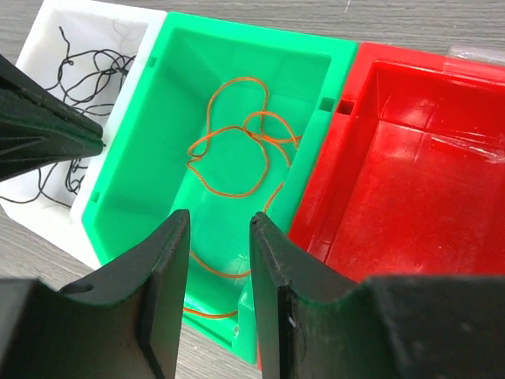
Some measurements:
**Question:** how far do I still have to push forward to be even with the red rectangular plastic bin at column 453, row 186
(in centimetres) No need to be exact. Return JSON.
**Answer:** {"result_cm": 5}

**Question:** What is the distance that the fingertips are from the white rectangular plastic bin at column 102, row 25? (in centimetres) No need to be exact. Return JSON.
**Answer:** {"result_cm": 20}

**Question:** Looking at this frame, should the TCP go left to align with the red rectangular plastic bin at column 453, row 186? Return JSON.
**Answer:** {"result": false}

